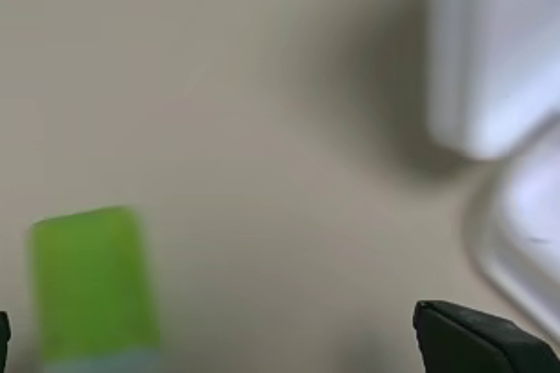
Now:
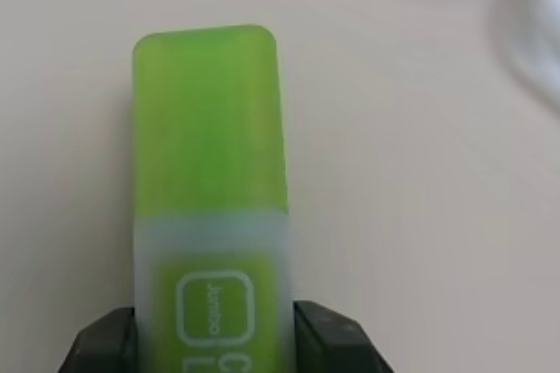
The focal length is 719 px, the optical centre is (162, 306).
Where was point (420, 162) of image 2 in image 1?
[387, 363]
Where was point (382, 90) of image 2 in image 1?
[352, 290]
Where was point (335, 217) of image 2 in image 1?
out of view
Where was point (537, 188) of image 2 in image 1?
out of view
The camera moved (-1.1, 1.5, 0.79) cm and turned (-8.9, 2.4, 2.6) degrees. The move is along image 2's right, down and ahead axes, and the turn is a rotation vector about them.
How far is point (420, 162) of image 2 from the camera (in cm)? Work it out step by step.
In image 1: (387, 363)
Lens distortion: small
With the camera's turn undone = (387, 363) rotated by (8.9, -2.4, -2.6) degrees = (354, 242)
Parallax in y = 242 − 162 = 80 px
Pixels from centre = 242 − 306 = -64 px
Depth = (focal length × move down − pixels from centre × move ahead) / parallax = (719 × 1.5 − (-64) × 0.79) / 80 = (1078.5 − (-50.56)) / 80 = 1129.06 / 80 = 14.1 cm
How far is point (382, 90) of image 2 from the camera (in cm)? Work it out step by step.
In image 1: (352, 290)
Lens distortion: small
With the camera's turn undone = (352, 290) rotated by (8.9, -2.4, -2.6) degrees = (319, 170)
Parallax in y = 170 − 90 = 80 px
Pixels from centre = 170 − 306 = -136 px
Depth = (focal length × move down − pixels from centre × move ahead) / parallax = (719 × 1.5 − (-136) × 0.79) / 80 = (1078.5 − (-107.44)) / 80 = 1185.94 / 80 = 14.8 cm
